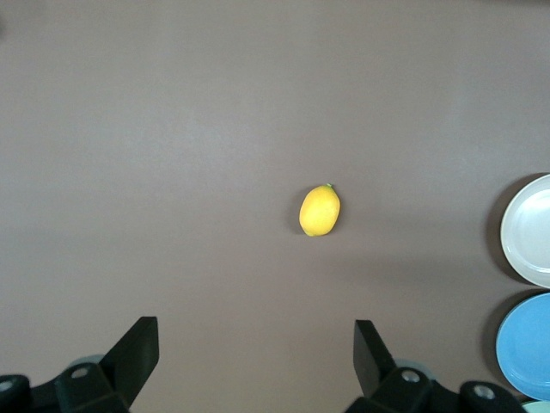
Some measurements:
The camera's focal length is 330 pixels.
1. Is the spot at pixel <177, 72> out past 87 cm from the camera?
no
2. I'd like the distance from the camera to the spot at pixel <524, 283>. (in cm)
58.1 cm
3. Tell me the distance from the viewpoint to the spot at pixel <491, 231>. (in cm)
57.7 cm
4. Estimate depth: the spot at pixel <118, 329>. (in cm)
64.1 cm
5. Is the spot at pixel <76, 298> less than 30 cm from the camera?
no
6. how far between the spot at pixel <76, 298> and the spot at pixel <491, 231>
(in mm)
779 mm
